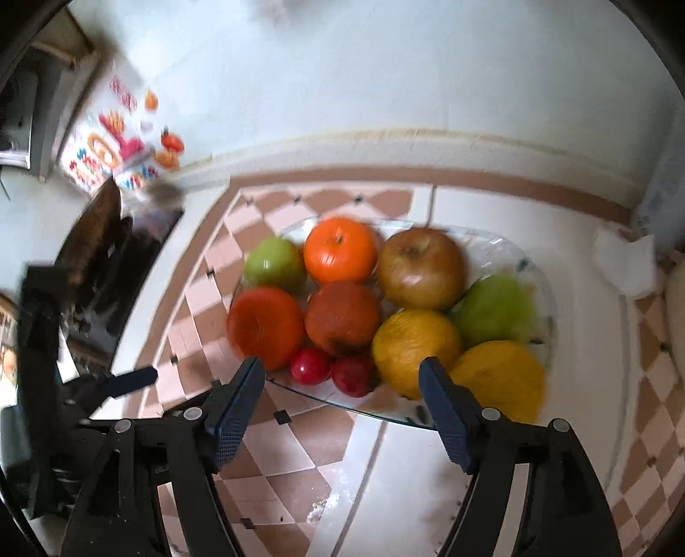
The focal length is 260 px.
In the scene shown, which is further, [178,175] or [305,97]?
[178,175]

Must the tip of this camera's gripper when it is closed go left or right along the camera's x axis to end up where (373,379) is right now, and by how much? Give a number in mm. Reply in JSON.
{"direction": "right", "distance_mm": 20}

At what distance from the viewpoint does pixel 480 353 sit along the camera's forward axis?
114 mm

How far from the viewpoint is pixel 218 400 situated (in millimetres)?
81

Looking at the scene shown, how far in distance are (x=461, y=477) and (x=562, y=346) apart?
0.130 meters

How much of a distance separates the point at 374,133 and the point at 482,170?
0.134 metres

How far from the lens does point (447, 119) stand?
0.739 ft

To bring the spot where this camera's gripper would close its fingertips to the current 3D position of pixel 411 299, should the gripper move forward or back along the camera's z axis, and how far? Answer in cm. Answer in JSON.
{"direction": "forward", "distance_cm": 3.0}

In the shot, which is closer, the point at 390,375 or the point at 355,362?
the point at 390,375

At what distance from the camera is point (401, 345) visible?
0.141 meters

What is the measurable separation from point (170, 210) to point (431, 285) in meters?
0.500

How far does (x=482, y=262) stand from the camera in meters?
0.193

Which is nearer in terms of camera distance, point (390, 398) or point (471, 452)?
point (471, 452)

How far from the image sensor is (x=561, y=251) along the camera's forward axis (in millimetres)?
187

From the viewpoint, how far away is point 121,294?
35.8 cm

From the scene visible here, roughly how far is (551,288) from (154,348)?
0.448m

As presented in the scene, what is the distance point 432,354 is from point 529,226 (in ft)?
0.603

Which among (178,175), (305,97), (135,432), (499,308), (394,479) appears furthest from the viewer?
(178,175)

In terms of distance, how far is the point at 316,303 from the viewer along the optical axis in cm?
17.3

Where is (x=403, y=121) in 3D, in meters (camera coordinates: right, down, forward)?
(0.071, -0.190, 0.246)

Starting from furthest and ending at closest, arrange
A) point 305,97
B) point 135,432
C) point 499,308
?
point 305,97, point 499,308, point 135,432

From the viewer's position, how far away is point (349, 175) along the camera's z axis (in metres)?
0.305

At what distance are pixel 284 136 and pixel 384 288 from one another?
271 mm

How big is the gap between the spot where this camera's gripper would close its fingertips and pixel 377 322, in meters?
0.052

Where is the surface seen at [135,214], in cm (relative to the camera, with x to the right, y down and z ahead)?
(-51.4, -19.2, 49.6)

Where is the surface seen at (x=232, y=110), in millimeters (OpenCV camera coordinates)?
(-146, -243, 274)

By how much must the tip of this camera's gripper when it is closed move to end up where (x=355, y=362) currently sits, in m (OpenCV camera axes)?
(0.008, 0.009, 0.038)
